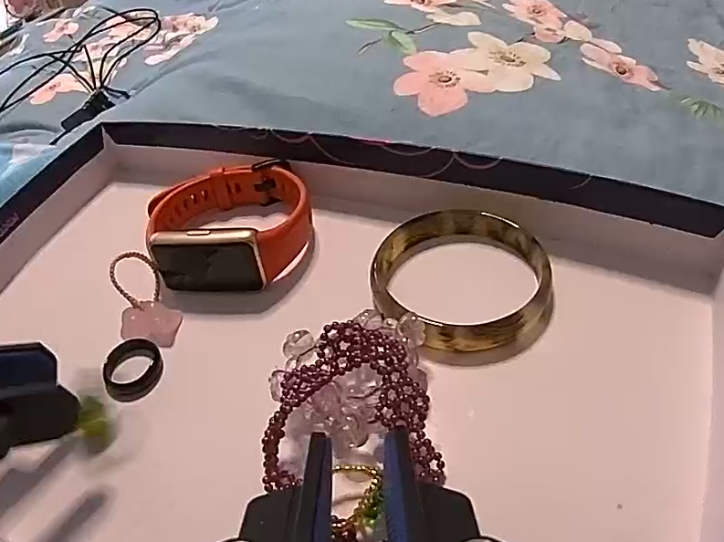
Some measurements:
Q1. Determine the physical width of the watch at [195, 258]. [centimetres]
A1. 6.1 centimetres

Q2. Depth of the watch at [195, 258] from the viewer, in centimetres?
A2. 19.3 centimetres

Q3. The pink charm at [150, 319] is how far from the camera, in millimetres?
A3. 192 millimetres

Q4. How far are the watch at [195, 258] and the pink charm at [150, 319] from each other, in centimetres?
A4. 2.7 centimetres

